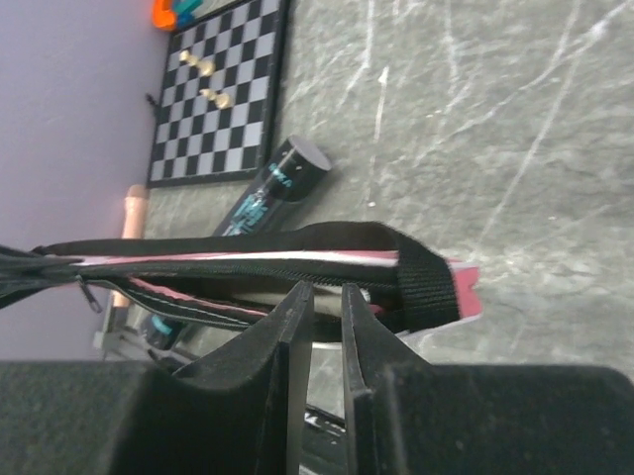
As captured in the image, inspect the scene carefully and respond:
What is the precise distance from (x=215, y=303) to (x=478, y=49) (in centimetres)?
40.9

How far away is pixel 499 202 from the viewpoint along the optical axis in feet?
1.376

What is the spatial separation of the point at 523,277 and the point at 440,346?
4.33 inches

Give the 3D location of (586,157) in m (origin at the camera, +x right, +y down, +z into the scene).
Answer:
(0.246, -0.073, 0.375)

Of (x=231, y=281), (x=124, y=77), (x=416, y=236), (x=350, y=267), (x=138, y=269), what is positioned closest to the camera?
(x=350, y=267)

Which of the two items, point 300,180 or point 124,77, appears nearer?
point 300,180

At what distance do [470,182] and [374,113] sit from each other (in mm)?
161

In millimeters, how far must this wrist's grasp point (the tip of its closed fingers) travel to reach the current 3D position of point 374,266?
29

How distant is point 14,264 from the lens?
12.01 inches

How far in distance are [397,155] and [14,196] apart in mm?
627

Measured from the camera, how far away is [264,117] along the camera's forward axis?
0.634 meters

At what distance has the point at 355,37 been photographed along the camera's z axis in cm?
57.3

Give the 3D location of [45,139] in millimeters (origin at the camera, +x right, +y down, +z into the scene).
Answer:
(-459, -167, 749)

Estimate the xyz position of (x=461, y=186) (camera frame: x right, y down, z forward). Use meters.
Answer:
(0.154, -0.054, 0.449)

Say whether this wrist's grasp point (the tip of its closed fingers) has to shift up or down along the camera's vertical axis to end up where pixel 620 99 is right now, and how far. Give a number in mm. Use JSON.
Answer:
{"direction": "up", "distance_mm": 141}

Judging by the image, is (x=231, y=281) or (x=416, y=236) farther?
(x=416, y=236)

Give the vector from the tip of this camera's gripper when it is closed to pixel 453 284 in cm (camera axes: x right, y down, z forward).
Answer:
(4.9, 0.0, 1.2)

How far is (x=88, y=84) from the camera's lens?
31.21 inches

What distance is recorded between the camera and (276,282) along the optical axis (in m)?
0.191

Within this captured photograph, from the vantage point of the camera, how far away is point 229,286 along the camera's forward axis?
208 millimetres

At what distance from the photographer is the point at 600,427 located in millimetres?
29

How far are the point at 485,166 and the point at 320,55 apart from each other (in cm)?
30.6

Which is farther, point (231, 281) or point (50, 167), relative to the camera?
point (50, 167)

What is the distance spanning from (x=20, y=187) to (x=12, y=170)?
2.8 centimetres

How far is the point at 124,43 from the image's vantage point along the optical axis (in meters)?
0.835

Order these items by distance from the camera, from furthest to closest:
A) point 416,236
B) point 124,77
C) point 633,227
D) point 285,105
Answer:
point 124,77 → point 285,105 → point 416,236 → point 633,227

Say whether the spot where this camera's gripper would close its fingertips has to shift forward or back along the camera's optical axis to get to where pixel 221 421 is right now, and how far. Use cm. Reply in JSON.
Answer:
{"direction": "back", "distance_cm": 10.0}
